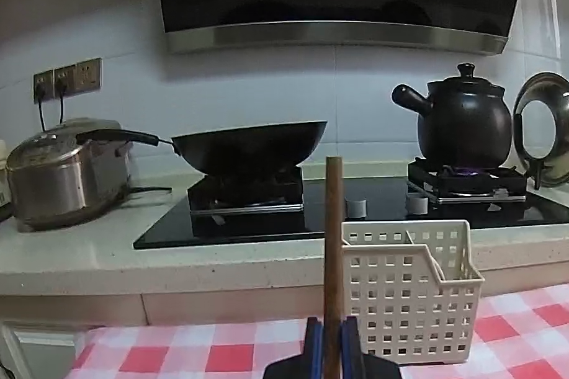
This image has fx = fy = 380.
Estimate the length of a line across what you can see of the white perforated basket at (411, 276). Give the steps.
Real span ≈ 16.0 cm
Edges: (412, 222), (415, 363)
Span in the image = √((415 − 412)² + (363 − 222)²) = 141 px
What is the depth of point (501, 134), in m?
0.703
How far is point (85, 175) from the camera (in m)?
0.663
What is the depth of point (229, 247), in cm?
51.8
